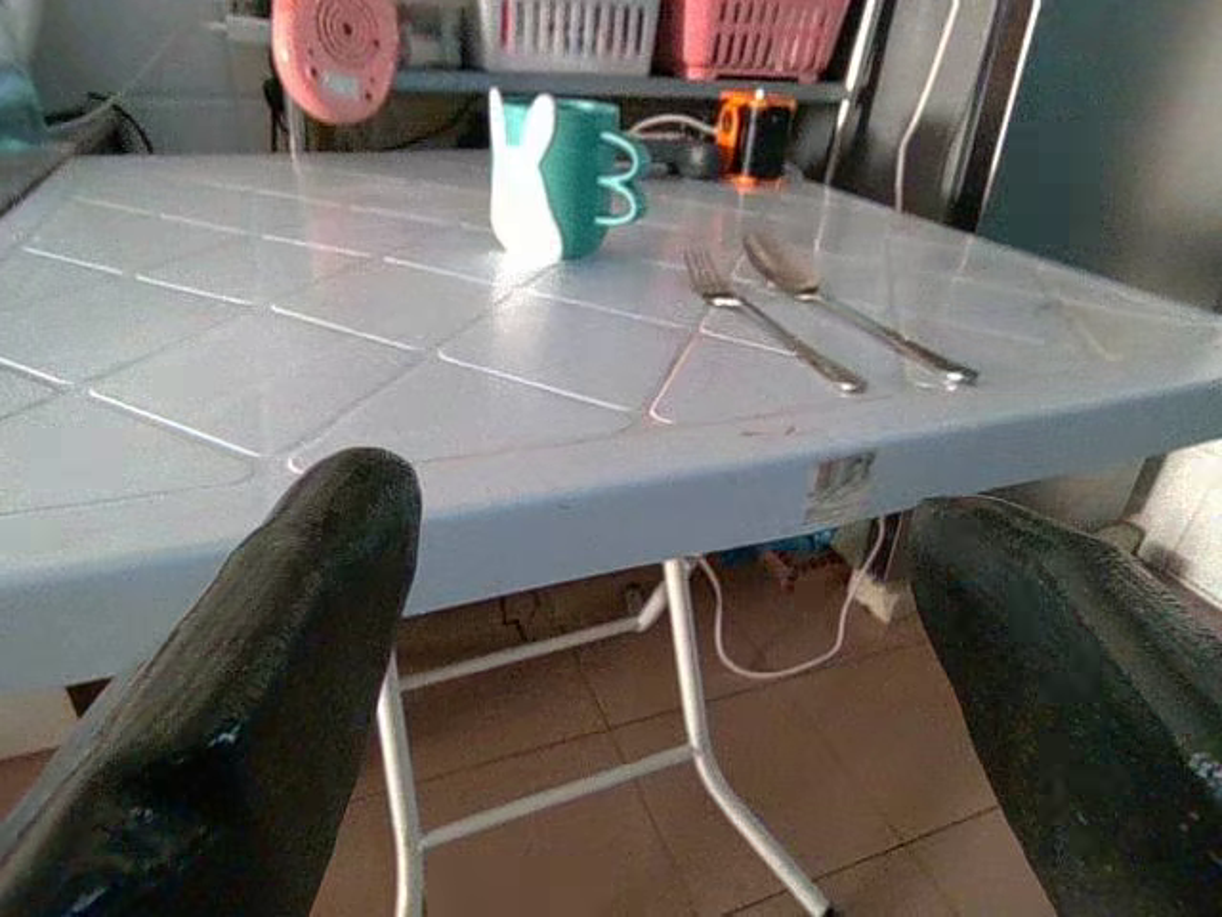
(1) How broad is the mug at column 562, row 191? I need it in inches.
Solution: 3.6 inches or so.
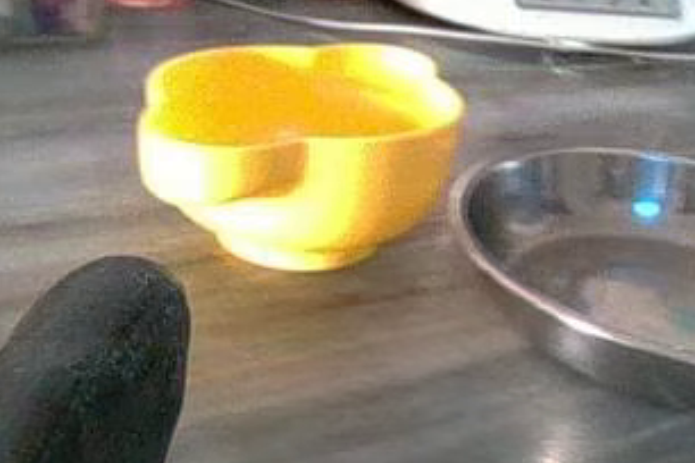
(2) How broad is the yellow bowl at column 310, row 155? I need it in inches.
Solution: 3.9 inches or so.
